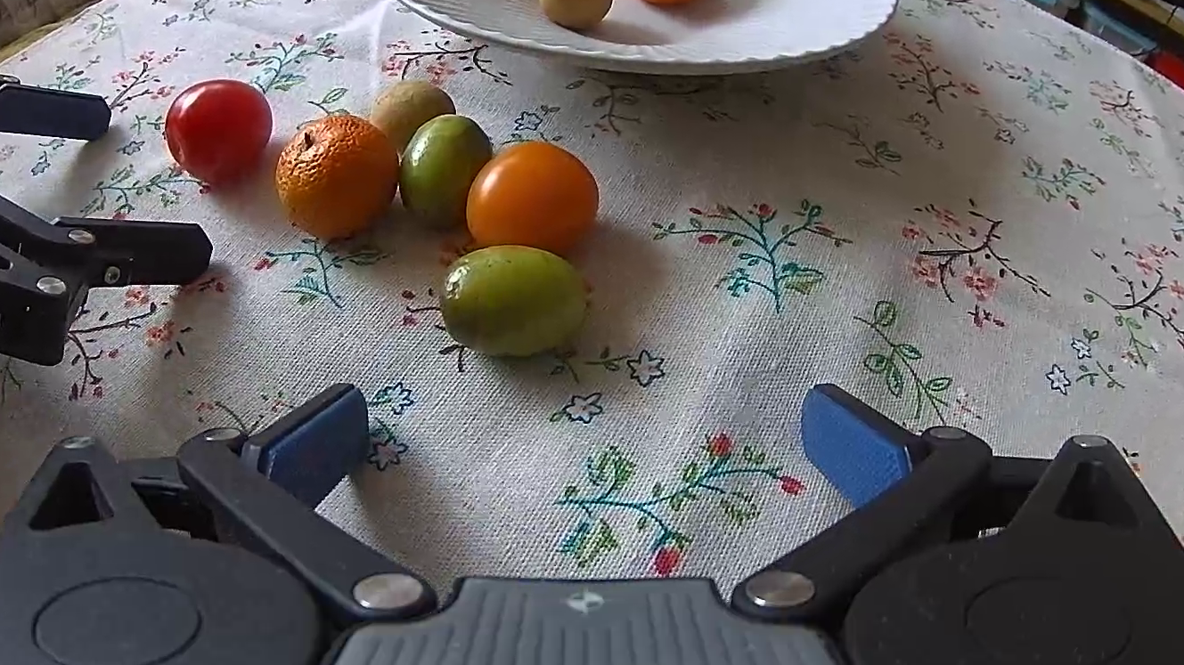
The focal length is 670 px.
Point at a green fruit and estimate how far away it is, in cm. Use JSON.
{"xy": [445, 169], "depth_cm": 17.7}
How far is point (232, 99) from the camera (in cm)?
18.9
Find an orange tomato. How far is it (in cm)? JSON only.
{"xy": [532, 198], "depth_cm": 16.6}
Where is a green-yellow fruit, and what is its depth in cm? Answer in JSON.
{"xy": [515, 299], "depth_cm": 14.8}
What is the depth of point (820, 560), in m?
0.060
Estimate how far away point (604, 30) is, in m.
0.254
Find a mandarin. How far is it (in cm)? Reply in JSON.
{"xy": [337, 174], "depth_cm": 16.6}
